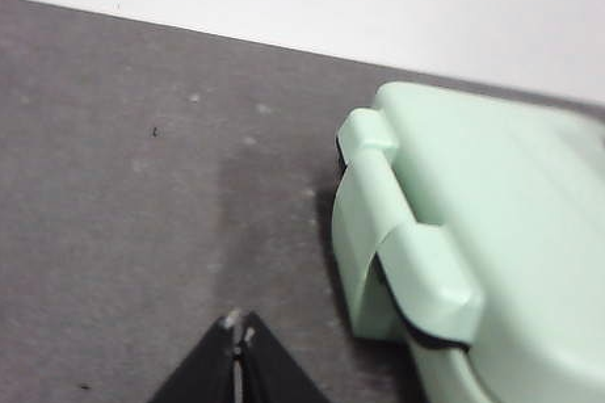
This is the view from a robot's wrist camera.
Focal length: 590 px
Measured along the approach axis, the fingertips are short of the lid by 107 mm.
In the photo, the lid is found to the right of the gripper.
